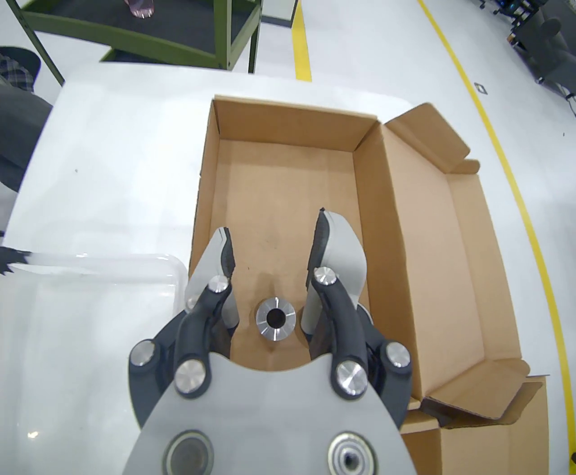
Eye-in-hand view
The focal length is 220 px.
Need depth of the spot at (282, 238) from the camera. about 276 mm
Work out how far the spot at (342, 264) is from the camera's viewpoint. about 96 mm
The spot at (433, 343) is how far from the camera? about 205 mm
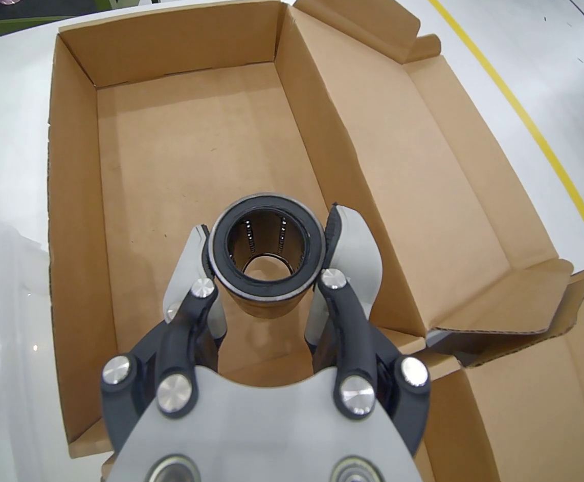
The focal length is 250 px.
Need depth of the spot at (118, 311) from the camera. about 190 mm
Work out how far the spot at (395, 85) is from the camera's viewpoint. about 278 mm
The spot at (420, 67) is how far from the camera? about 333 mm
